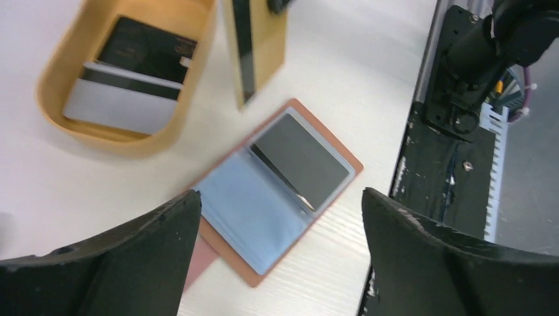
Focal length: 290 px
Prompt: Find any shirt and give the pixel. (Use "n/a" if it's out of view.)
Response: n/a

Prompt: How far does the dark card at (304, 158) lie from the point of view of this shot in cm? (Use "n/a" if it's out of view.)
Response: 27 cm

